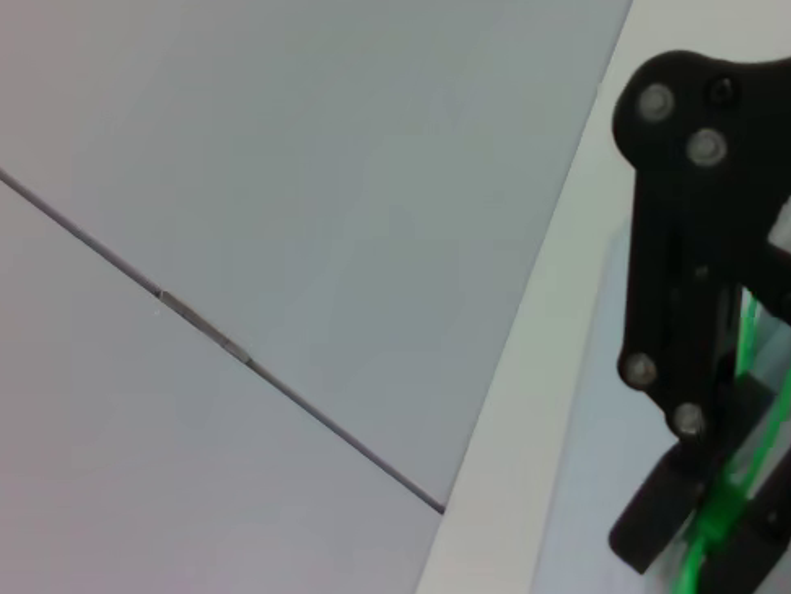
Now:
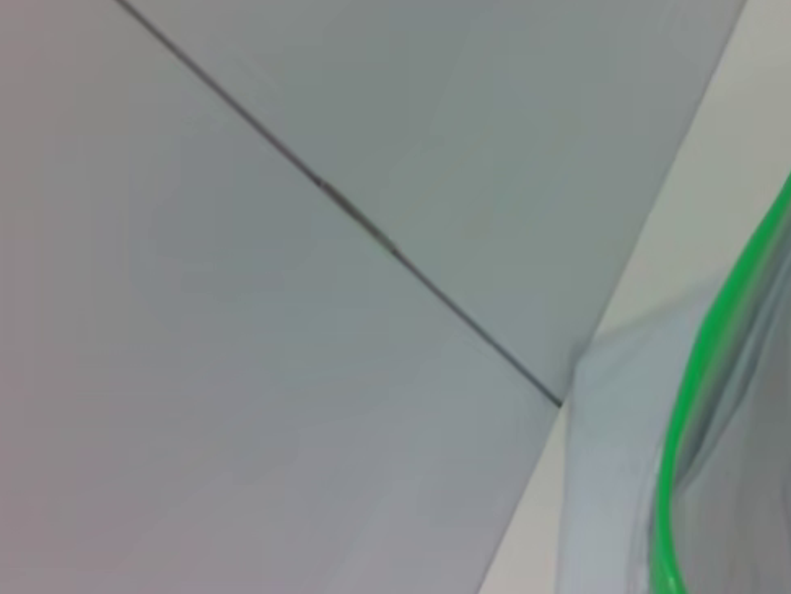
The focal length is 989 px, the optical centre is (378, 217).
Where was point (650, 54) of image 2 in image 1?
[518, 118]
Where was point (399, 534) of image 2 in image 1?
out of view
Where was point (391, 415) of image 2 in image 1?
[252, 552]
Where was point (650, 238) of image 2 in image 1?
[529, 315]
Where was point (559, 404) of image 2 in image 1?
[441, 511]
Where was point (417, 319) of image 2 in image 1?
[278, 436]
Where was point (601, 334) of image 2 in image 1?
[483, 426]
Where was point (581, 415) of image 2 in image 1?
[466, 523]
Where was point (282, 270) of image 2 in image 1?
[114, 401]
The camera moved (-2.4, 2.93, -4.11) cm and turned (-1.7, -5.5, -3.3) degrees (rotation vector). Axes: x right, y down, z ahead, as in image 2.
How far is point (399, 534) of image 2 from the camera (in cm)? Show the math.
Match in image 1: out of view, so can't triangulate
Depth ≈ 43.0 cm
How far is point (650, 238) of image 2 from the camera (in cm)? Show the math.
Match in image 1: (529, 315)
Lens distortion: small
Corrected for the turn = (529, 315) rotated by (1.7, 5.5, 3.3) degrees = (622, 298)
Disparity in y = 298 - 238 = 60 px
Pixels from centre = 298 - 217 = 81 px
Depth = (focal length · move down - pixels from centre · move ahead) / disparity = (989 · 2.93 - 81 · (-4.11)) / 60 = (2897.77 - (-332.91)) / 60 = 3230.68 / 60 = 53.8 cm
